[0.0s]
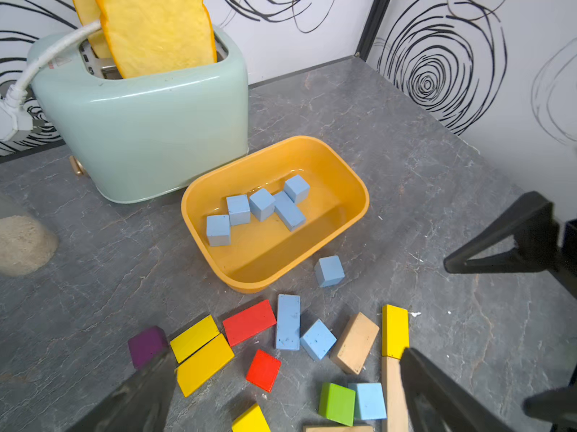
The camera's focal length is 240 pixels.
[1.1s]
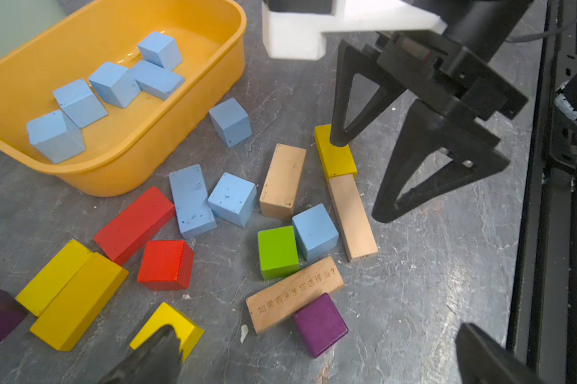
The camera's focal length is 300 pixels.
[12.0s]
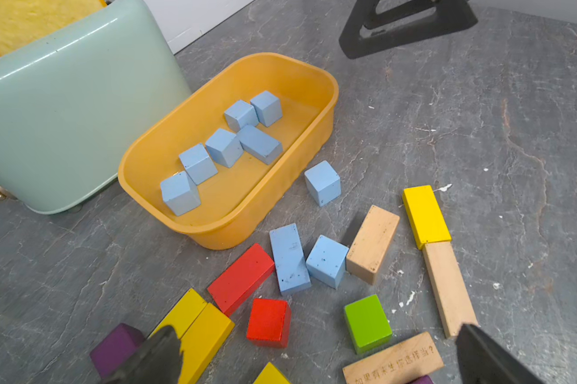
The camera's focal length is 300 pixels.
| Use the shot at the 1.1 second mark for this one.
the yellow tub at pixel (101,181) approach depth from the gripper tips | 15 cm |
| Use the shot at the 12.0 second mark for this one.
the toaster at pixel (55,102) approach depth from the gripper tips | 22 cm |
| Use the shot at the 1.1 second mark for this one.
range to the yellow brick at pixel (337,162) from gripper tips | 21 cm |
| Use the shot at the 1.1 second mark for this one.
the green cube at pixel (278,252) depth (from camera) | 23 cm |
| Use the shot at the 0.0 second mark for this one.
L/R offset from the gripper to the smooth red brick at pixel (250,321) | left: 4 cm |
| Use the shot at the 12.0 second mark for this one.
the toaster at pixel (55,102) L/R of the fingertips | left |
